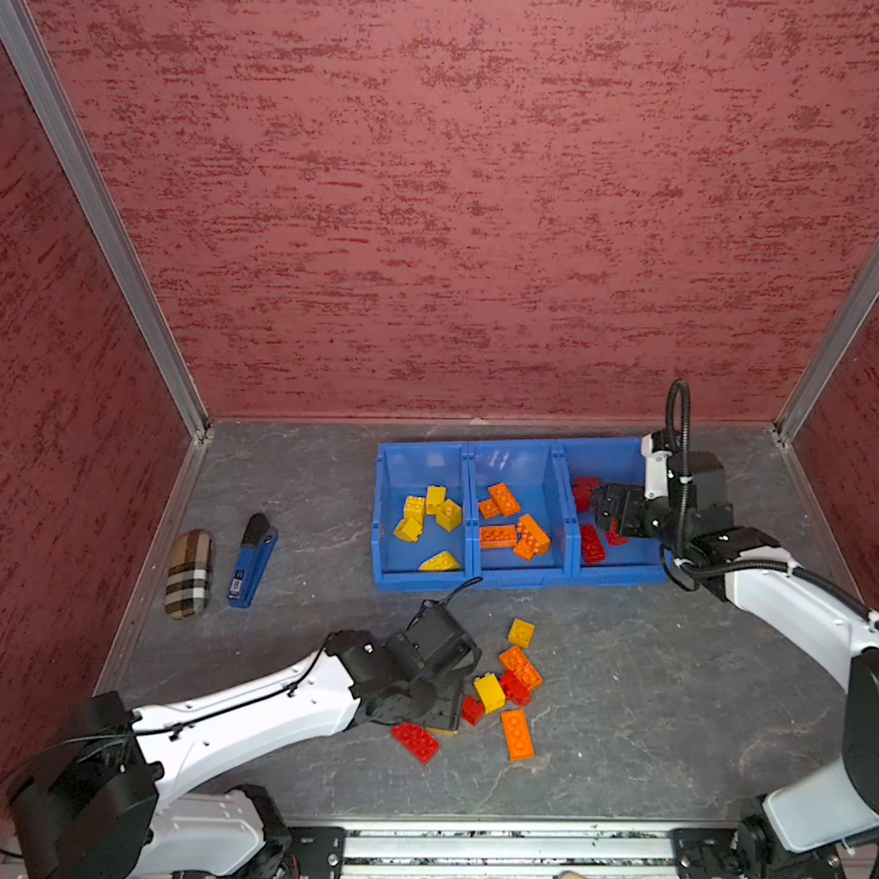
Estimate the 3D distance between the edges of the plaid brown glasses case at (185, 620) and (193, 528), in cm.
16.2
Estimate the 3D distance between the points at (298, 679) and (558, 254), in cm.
74.8
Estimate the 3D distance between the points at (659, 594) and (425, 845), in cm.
50.6
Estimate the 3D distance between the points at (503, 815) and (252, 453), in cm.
78.1
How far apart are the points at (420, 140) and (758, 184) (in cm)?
49.0
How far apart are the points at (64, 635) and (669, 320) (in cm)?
107.1
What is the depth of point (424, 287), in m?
1.025
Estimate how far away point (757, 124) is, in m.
0.830
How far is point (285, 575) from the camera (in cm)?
102.2
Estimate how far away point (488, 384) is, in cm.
119.0
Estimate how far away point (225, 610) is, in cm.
98.3
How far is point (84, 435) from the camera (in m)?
0.922
